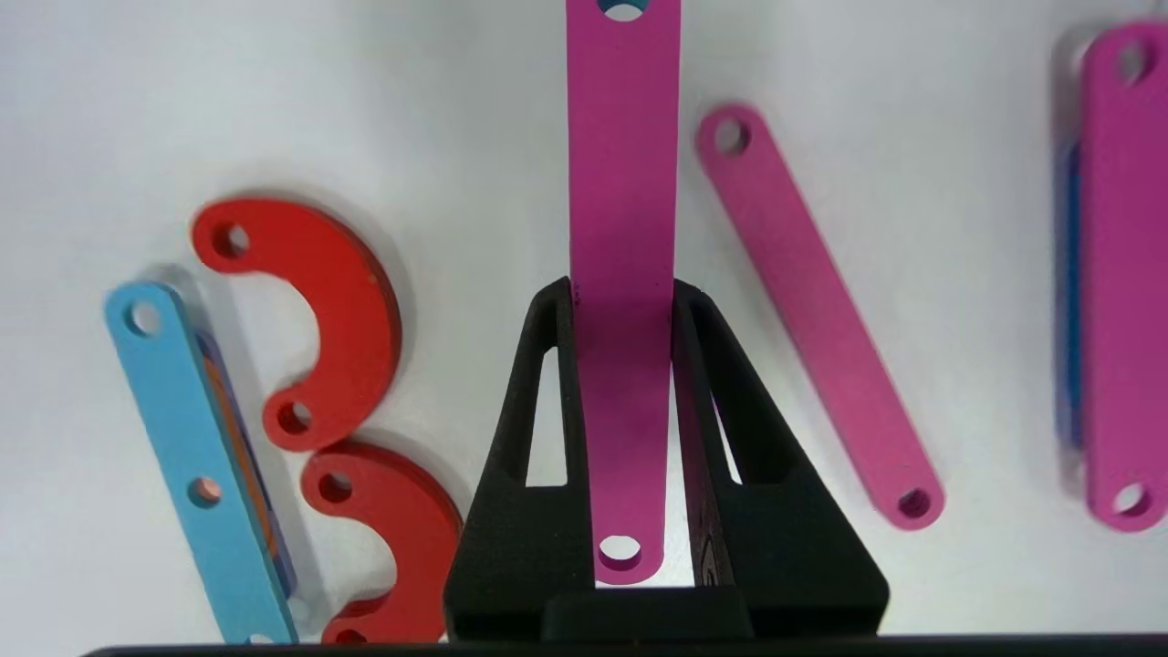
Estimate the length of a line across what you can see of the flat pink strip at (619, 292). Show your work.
Actual span ≈ 2.1 cm
Edge pixels: (571, 292), (672, 292)
Apparent span = 672 - 571 = 101 px
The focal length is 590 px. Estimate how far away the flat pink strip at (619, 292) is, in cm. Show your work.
Distance = focal length × actual span / apparent span = 590 × 2.1 / 101 = 12.3 cm
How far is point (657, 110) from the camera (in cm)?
11.0
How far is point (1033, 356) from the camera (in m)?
0.16
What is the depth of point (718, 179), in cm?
14.9
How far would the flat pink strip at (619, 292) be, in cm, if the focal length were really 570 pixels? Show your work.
Distance = focal length × actual span / apparent span = 570 × 2.1 / 101 = 11.9 cm
